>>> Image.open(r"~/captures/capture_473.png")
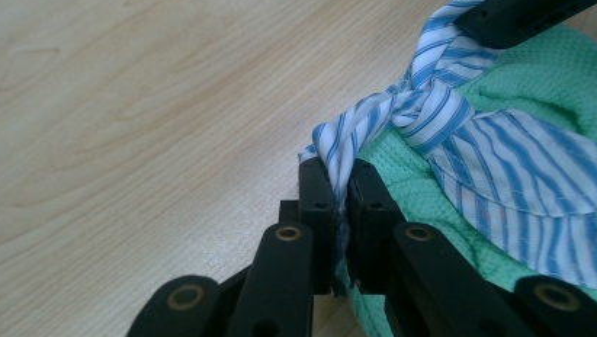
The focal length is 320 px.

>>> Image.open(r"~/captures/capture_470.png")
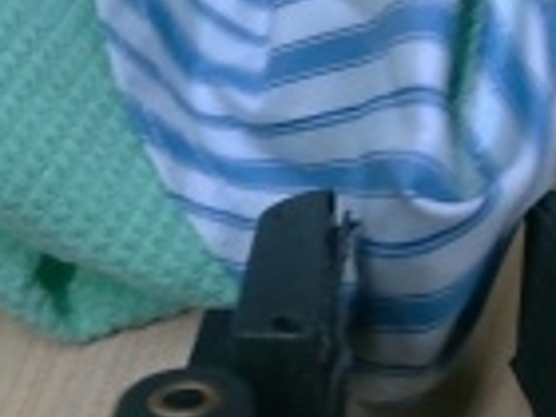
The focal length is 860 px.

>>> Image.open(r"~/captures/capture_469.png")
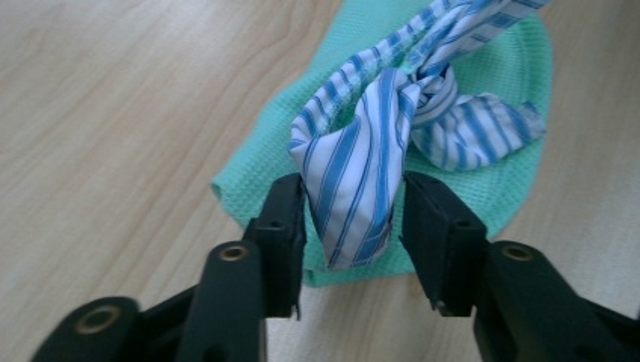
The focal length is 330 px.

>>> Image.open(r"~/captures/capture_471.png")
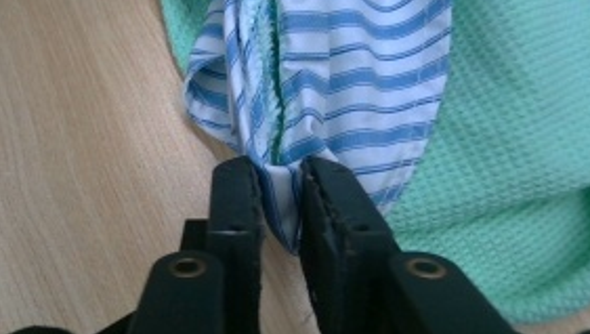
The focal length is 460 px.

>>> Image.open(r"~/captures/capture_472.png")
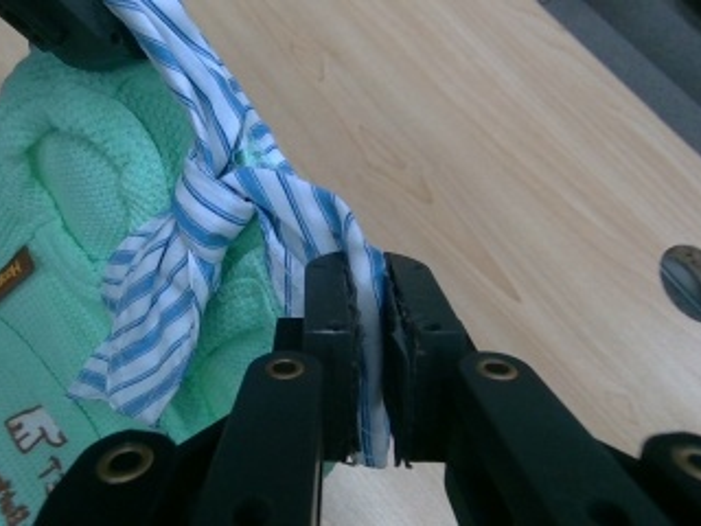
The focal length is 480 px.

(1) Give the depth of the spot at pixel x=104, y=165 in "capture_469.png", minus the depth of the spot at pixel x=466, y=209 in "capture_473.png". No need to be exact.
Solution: 7cm
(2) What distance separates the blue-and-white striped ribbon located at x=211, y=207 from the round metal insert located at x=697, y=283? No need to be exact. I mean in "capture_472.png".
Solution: 30cm
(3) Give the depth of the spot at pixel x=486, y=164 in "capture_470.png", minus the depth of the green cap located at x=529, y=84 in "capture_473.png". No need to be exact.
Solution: -2cm
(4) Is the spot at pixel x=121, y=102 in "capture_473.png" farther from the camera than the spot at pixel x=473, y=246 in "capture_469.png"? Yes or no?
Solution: yes
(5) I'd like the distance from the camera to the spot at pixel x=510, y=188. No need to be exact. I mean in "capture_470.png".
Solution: 9cm
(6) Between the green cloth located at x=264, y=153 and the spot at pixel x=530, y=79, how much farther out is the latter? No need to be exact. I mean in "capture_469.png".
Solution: 3cm
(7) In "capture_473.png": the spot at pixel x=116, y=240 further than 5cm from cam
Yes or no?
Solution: yes
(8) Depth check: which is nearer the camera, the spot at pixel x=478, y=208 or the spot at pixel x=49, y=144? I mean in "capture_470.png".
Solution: the spot at pixel x=478, y=208
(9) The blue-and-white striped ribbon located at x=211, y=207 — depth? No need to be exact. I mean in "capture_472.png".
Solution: 9cm
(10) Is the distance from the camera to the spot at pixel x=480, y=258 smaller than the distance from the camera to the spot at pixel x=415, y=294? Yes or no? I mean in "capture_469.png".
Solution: yes
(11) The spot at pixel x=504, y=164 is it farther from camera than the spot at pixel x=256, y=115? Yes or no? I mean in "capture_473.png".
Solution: no
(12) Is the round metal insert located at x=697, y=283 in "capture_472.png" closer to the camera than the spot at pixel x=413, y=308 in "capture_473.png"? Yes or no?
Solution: no
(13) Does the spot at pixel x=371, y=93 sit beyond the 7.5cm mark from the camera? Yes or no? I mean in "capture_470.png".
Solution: yes
